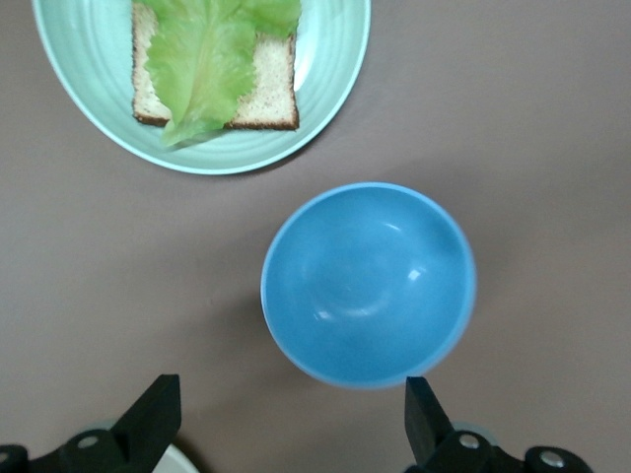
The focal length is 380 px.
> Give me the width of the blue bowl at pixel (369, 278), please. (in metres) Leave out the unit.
0.135
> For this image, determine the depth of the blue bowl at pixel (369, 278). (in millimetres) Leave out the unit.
284
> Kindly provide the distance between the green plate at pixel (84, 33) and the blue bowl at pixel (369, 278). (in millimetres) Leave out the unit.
250
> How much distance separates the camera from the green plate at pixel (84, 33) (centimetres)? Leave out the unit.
24.2
